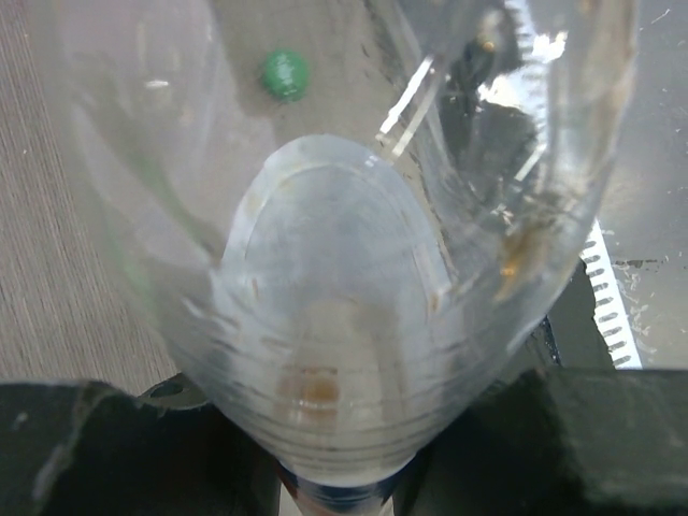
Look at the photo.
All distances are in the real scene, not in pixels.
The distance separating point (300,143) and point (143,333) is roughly 15.3 cm.
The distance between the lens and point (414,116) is 28.9 cm.
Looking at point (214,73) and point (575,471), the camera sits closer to point (575,471).
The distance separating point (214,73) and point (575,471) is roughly 29.2 cm.
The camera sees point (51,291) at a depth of 23.5 cm.
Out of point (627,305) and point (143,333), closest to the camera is point (143,333).
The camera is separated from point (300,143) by 27.9 cm.
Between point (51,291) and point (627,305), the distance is 38.5 cm.
